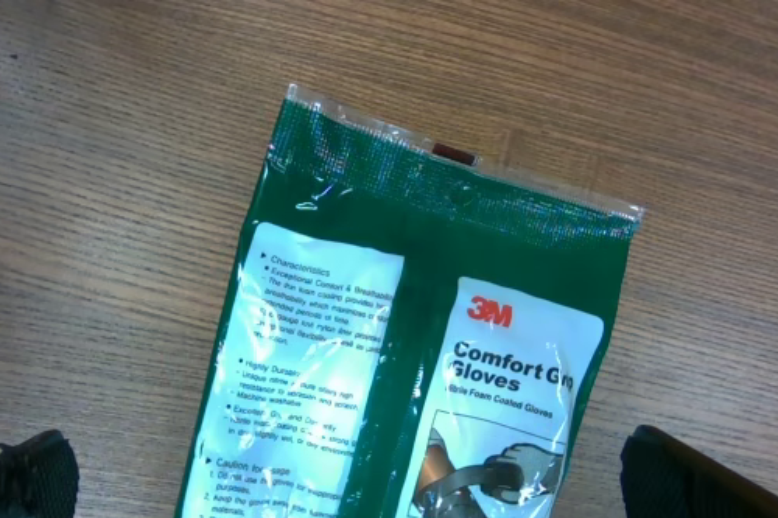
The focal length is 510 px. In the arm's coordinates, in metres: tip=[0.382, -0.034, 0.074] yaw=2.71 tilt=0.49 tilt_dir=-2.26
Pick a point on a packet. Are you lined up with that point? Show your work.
Packet: at (427, 282)
Spot straight below the gripper: (328, 387)
Gap right in the picture ≈ 0.032 m
Gap up in the picture ≈ 0.035 m
Picture right, in the arm's axes = (cos(yaw), sin(yaw)) = (cos(2.71), sin(2.71)) = (-0.908, 0.418)
Picture up, in the arm's axes = (-sin(yaw), cos(yaw)) = (-0.418, -0.908)
Move = gap right × picture right + gap up × picture up = 0.032 × (-0.908, 0.418) + 0.035 × (-0.418, -0.908) = (-0.044, -0.018) m
Target = tip + move = (0.382, -0.034) + (-0.044, -0.018) = (0.338, -0.052) m
Length of the move = √((-0.044)² + (-0.018)²) = 0.048 m
Lined up (within 0.02 m)? 0.048 ≥ 0.02, so no
